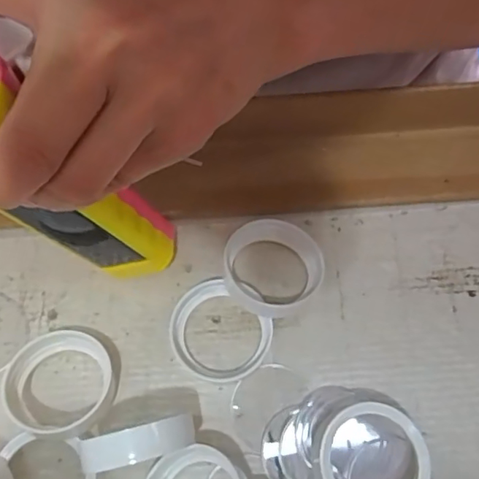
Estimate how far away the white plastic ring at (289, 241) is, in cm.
29.7
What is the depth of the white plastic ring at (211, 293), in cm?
28.8
